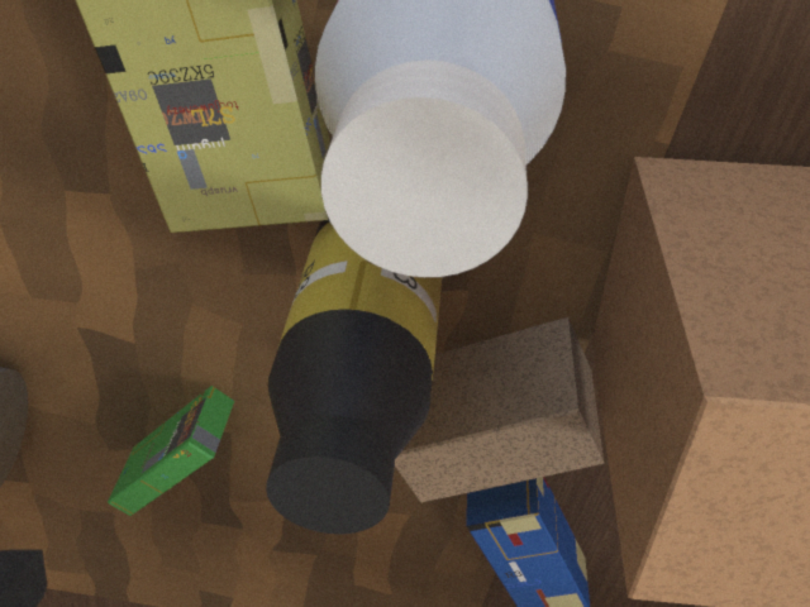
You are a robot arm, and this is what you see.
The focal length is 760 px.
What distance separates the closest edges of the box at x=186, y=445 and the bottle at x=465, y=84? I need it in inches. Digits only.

6.8

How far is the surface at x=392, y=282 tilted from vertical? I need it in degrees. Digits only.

0

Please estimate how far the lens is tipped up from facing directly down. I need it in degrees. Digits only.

39

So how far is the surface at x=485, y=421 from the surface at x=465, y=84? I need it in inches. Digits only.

6.6

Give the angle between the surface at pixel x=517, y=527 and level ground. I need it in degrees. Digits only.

0

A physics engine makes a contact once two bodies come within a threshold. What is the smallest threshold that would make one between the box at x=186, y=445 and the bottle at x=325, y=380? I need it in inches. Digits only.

3.3

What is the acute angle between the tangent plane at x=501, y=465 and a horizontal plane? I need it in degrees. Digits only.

0

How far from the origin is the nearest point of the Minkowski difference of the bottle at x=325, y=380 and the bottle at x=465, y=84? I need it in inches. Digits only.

2.0

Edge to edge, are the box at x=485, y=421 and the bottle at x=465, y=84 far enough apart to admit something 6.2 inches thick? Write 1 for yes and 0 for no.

0

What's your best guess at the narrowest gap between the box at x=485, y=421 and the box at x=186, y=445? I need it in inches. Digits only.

3.0

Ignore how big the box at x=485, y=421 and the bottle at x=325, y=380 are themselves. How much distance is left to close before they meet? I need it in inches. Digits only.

1.3

